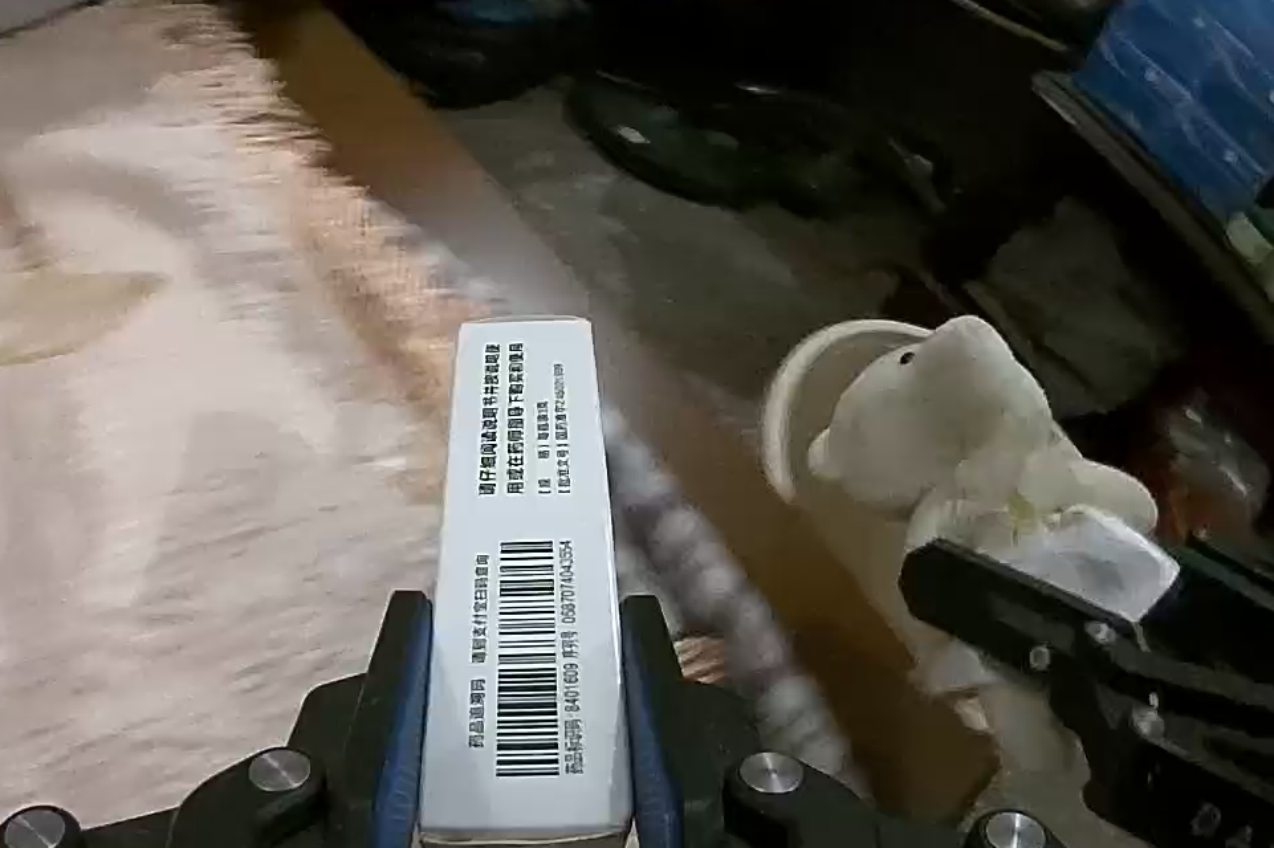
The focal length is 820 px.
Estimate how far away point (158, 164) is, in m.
0.26
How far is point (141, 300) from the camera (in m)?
0.24
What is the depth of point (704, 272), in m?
1.04
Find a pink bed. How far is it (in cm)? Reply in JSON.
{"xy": [68, 488], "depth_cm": 19.7}
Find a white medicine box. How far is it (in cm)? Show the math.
Pixel: (526, 569)
Edges: (432, 617), (619, 617)
Span in pixels = 619 - 432 = 187 px
Actual span ≈ 2.4 cm
Distance from the camera = focal length × actual span / span in pixels = 820 × 2.4 / 187 = 10.5 cm
